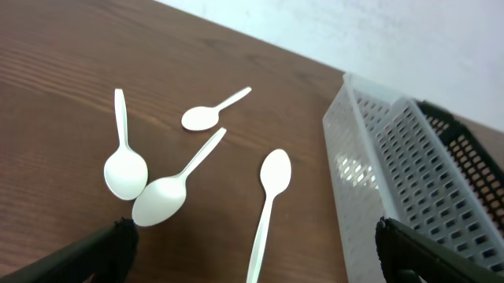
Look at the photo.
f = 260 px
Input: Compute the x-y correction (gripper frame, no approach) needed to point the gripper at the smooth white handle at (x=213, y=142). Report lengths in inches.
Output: Left by 2.0 inches, then down by 2.7 inches.
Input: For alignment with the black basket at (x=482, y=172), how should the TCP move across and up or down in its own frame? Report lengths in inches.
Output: Right by 13.5 inches, then down by 5.4 inches.
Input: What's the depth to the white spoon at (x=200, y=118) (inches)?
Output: 13.1 inches.
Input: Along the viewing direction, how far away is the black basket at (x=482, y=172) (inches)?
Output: 14.9 inches.
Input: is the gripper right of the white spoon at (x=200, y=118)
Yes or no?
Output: Yes.
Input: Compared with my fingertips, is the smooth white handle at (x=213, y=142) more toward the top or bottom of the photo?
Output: Top.
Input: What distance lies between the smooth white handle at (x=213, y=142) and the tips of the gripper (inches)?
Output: 9.1 inches.
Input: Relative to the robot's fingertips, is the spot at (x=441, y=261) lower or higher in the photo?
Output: Lower.
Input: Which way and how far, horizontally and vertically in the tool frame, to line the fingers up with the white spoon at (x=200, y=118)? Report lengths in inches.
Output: Left by 2.7 inches, then down by 1.9 inches.
